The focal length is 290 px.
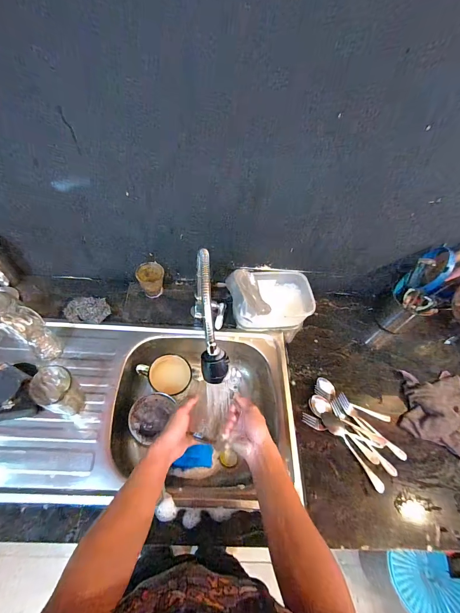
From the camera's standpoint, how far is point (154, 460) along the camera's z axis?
464 millimetres

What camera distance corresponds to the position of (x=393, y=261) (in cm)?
80.0

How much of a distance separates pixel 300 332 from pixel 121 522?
579mm

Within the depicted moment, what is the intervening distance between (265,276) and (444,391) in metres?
0.518

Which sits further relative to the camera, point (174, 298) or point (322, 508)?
point (174, 298)

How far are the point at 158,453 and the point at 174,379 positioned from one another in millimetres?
267

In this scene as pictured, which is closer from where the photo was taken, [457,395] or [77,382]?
[77,382]

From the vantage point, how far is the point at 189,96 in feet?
2.070

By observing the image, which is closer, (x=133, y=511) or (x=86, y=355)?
(x=133, y=511)

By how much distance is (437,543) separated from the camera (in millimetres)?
568

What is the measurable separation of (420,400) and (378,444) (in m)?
0.163

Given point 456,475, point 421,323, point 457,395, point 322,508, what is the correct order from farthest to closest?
point 421,323 > point 457,395 > point 456,475 > point 322,508

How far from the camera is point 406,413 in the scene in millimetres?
699

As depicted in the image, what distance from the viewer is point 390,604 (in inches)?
46.78

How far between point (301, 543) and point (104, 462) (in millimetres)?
401

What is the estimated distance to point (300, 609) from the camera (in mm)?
352

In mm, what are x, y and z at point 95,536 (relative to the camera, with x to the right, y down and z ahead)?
(-180, 307, 357)

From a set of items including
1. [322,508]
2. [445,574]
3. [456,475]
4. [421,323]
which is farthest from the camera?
[445,574]

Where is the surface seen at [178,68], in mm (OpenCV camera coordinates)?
(-109, -481, 604)

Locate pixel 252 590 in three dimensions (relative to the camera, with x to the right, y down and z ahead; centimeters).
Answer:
(2.8, 36.6, 35.8)

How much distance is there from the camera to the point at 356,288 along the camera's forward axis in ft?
2.788

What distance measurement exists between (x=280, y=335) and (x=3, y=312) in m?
0.663

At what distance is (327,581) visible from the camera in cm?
36.6
